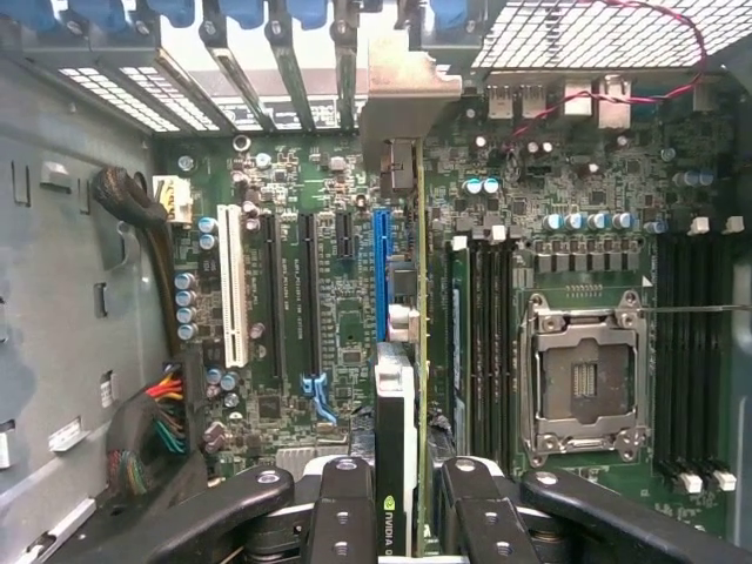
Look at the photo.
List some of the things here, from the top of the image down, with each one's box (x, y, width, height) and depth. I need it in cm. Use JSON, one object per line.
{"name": "green motherboard", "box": [159, 99, 575, 436], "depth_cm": 26.1}
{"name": "black cable bundle", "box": [92, 167, 88, 189], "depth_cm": 18.7}

